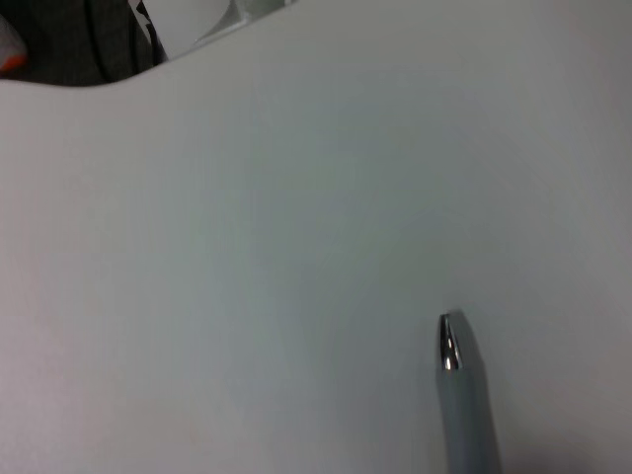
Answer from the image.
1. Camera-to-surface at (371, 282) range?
about 7.6 inches
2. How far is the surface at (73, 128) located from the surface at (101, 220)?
about 1.3 inches
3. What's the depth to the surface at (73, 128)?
about 7.9 inches
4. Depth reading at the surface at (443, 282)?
about 7.6 inches
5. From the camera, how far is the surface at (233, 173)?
about 7.8 inches
